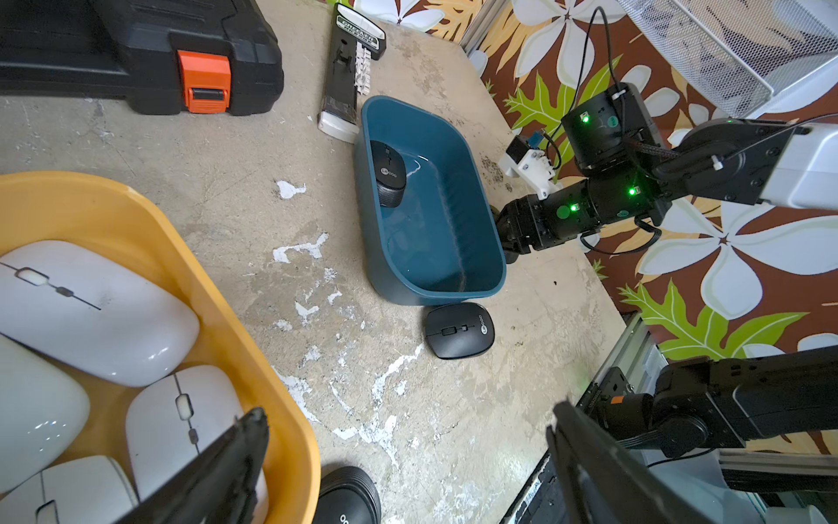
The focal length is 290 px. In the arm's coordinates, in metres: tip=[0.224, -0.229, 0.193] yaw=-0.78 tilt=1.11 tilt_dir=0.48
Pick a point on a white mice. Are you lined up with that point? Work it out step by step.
White mice: at (83, 310)
Spot straight below the gripper: (317, 435)
Offset right in the image: about -0.140 m
Offset up in the image: about 0.059 m
Image right, in the arm's axes = (cos(yaw), sin(yaw)) = (cos(-0.78), sin(-0.78)) = (0.711, -0.703)
Image up, in the arm's axes = (-sin(yaw), cos(yaw)) = (0.703, 0.711)
Move = offset right * image right + offset up * image up = -0.140 * (0.711, -0.703) + 0.059 * (0.703, 0.711) = (-0.058, 0.140) m
Target = tip + move = (0.224, -0.229) + (-0.058, 0.140) = (0.166, -0.089) m
Length of the move = sqrt((-0.058)^2 + 0.140^2) = 0.152 m
Lined up (within 0.02 m)? 0.152 >= 0.02, so no
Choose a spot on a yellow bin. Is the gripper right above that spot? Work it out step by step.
Yellow bin: at (77, 208)
Spot straight below the gripper: (317, 435)
Offset right in the image: about -0.163 m
Offset up in the image: about 0.113 m
Image right, in the arm's axes = (cos(yaw), sin(yaw)) = (cos(-0.78), sin(-0.78)) = (0.711, -0.703)
Image up, in the arm's axes = (-sin(yaw), cos(yaw)) = (0.703, 0.711)
Move = offset right * image right + offset up * image up = -0.163 * (0.711, -0.703) + 0.113 * (0.703, 0.711) = (-0.036, 0.195) m
Target = tip + move = (0.224, -0.229) + (-0.036, 0.195) = (0.188, -0.034) m
Length of the move = sqrt((-0.036)^2 + 0.195^2) = 0.198 m
Lined up (within 0.02 m)? 0.198 >= 0.02, so no
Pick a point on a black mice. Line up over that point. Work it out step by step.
Black mice: at (458, 324)
Spot straight below the gripper: (317, 435)
Offset right in the image: about 0.150 m
Offset up in the image: about 0.104 m
Image right, in the arm's axes = (cos(yaw), sin(yaw)) = (cos(-0.78), sin(-0.78)) = (0.711, -0.703)
Image up, in the arm's axes = (-sin(yaw), cos(yaw)) = (0.703, 0.711)
Move = offset right * image right + offset up * image up = 0.150 * (0.711, -0.703) + 0.104 * (0.703, 0.711) = (0.180, -0.032) m
Target = tip + move = (0.224, -0.229) + (0.180, -0.032) = (0.404, -0.261) m
Length of the move = sqrt(0.180^2 + (-0.032)^2) = 0.183 m
Lined up already (within 0.02 m)? 0.183 >= 0.02, so no
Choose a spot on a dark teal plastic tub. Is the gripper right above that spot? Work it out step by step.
Dark teal plastic tub: at (432, 244)
Spot straight below the gripper: (317, 435)
Offset right in the image: about 0.133 m
Offset up in the image: about 0.211 m
Image right, in the arm's axes = (cos(yaw), sin(yaw)) = (cos(-0.78), sin(-0.78)) = (0.711, -0.703)
Image up, in the arm's axes = (-sin(yaw), cos(yaw)) = (0.703, 0.711)
Move = offset right * image right + offset up * image up = 0.133 * (0.711, -0.703) + 0.211 * (0.703, 0.711) = (0.243, 0.057) m
Target = tip + move = (0.224, -0.229) + (0.243, 0.057) = (0.467, -0.172) m
Length of the move = sqrt(0.243^2 + 0.057^2) = 0.250 m
Lined up (within 0.02 m)? 0.250 >= 0.02, so no
